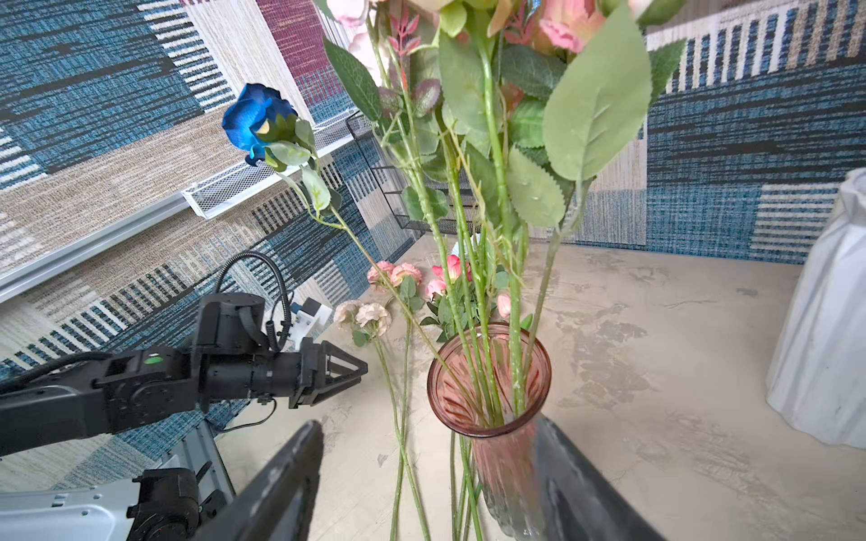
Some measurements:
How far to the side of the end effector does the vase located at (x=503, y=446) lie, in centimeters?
Right: 6 centimeters.
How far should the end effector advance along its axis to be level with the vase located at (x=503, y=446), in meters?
About 0.10 meters.
